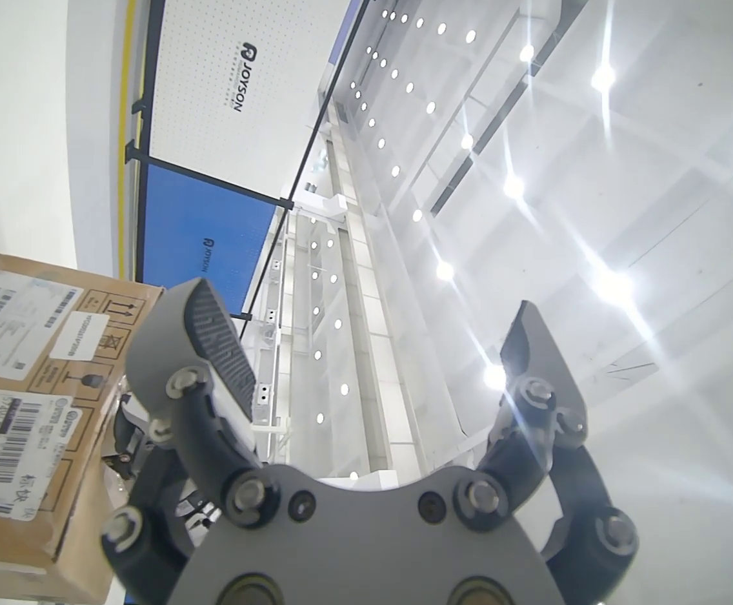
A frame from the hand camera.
Input: Is point column 650, row 73 at a shallower depth than point column 237, row 59? Return JSON.
Output: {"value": false}
Input: I want to know how far point column 479, row 297 is from the camera. (in m) Return JSON.
Output: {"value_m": 8.23}
Input: What depth does the camera see point column 321, row 16 at? (in m) Return JSON.
Output: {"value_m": 1.66}
Input: I want to know how far point column 621, row 161 is from the camera. (in m) Return JSON.
Output: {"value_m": 5.53}
Input: Camera distance of point column 445, row 259? (in m) Return JSON.
Output: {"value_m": 9.35}
Input: camera to point column 197, row 85 distance pls
(in m) Return JSON.
Output: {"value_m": 1.82}
